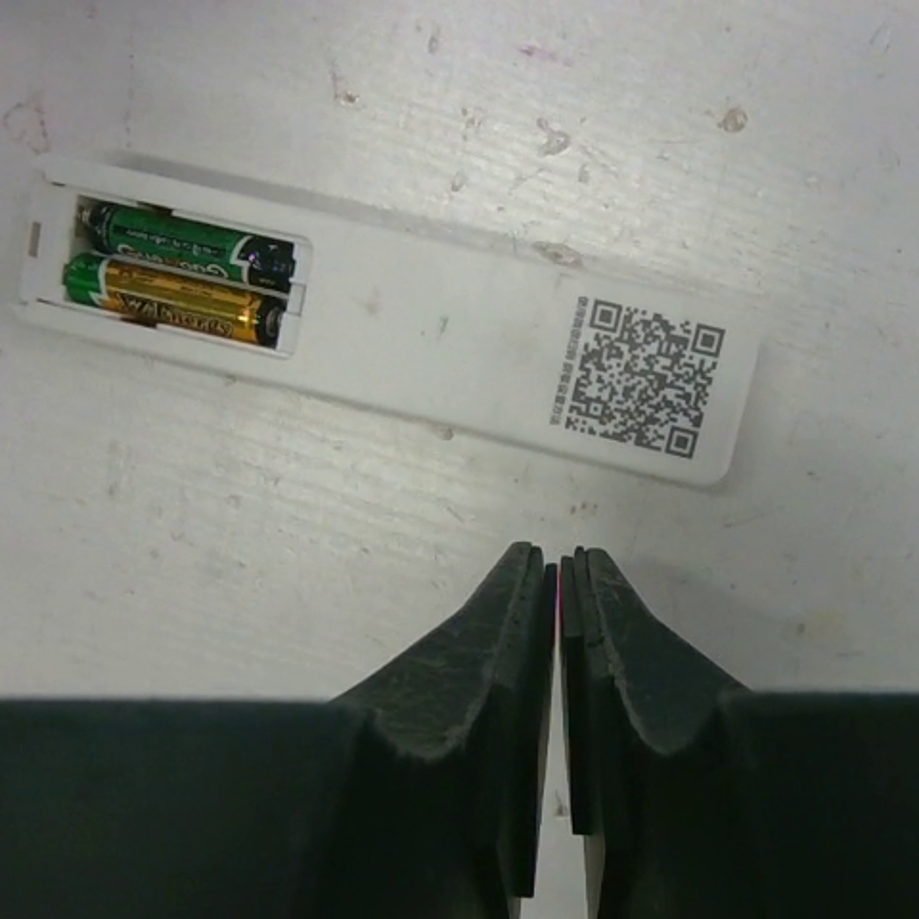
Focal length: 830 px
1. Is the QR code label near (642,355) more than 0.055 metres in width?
no
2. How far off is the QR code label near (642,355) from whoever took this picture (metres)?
0.157 metres
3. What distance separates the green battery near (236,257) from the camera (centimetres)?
16.3 centimetres
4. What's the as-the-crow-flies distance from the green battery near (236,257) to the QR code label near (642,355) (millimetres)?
82 millimetres
